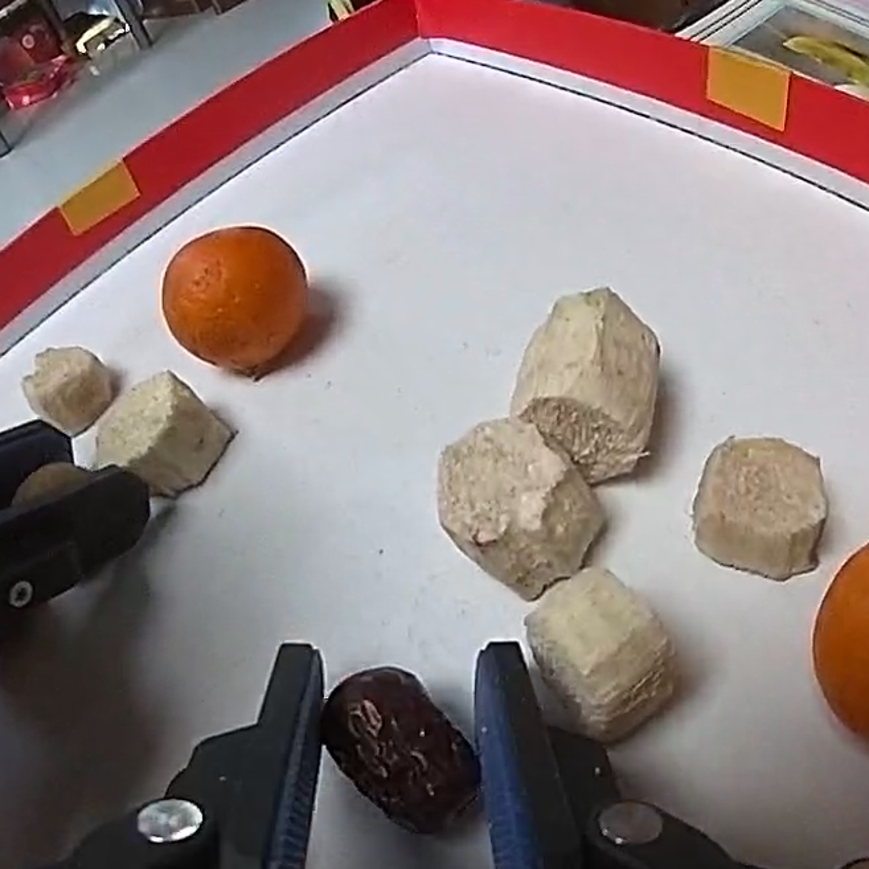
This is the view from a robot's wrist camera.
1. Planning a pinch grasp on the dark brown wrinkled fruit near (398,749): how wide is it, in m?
approximately 0.017 meters
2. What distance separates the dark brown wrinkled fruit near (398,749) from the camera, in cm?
approximately 11.5 centimeters
